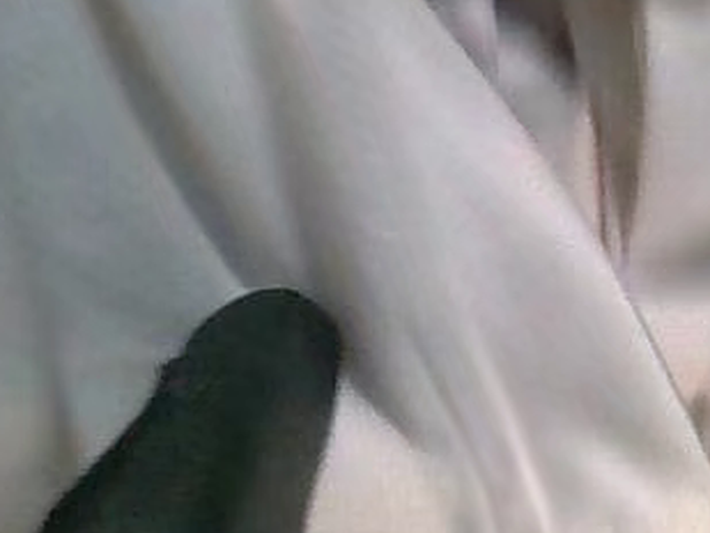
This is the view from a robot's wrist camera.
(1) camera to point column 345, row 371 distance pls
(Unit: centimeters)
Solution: That's 10.1 cm.
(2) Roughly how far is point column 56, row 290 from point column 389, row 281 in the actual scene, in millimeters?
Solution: Just about 34 mm.
